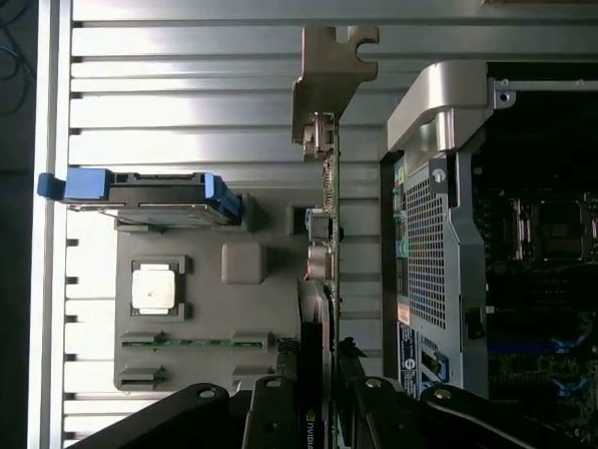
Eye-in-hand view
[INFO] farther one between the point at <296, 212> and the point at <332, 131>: the point at <296, 212>
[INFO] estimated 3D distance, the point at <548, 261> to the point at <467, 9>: 28.7 cm
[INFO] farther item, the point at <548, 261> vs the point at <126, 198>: the point at <548, 261>
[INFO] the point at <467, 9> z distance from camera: 44.0 cm
